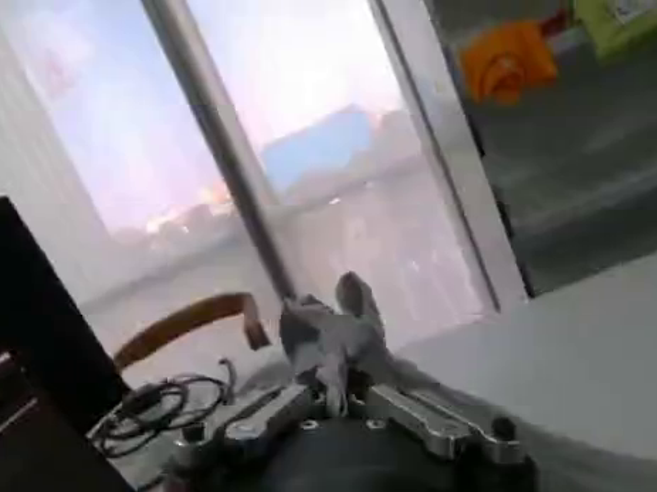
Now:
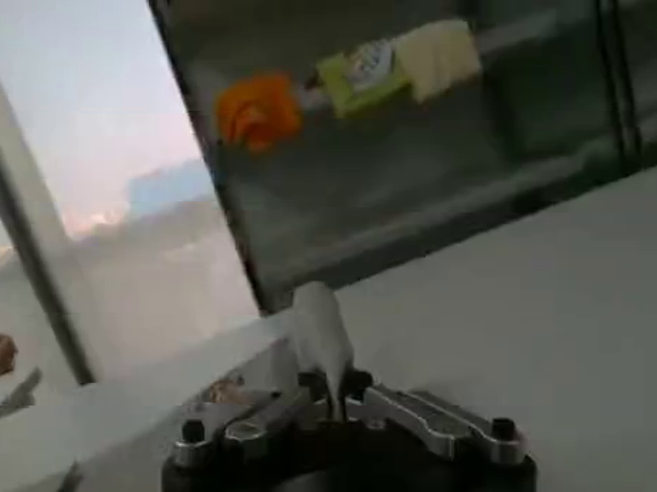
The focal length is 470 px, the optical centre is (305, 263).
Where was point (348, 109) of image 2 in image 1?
[611, 46]
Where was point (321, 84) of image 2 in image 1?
[578, 22]
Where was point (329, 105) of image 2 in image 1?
[589, 44]
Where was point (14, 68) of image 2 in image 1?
[236, 49]
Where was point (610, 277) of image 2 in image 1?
out of view
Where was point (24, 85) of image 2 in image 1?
[244, 64]
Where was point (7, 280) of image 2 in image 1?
[235, 242]
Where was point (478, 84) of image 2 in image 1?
out of view
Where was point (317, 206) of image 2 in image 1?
[539, 155]
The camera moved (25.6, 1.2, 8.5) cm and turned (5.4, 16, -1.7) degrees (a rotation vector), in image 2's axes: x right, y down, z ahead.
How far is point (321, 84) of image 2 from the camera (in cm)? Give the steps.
Match in image 1: (578, 22)
Lens distortion: small
With the camera's turn undone = (578, 22) rotated by (-5.4, -16, 1.7) degrees = (422, 103)
Disparity in x = 422 - 321 = 101 px
Pixels from centre = 422 - 305 = 117 px
Depth = (focal length * move right - pixels from centre * move ahead) / disparity = (470 * 25.6 - 117 * 8.5) / 101 = (12032 - 994.5) / 101 = 11037.5 / 101 = 109.3 cm
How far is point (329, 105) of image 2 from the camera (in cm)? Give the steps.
Match in image 1: (589, 44)
Lens distortion: small
With the camera's turn undone = (589, 44) rotated by (-5.4, -16, 1.7) degrees = (430, 122)
Disparity in x = 430 - 329 = 101 px
Pixels from centre = 430 - 305 = 125 px
Depth = (focal length * move right - pixels from centre * move ahead) / disparity = (470 * 25.6 - 125 * 8.5) / 101 = (12032 - 1062.5) / 101 = 10969.5 / 101 = 108.6 cm
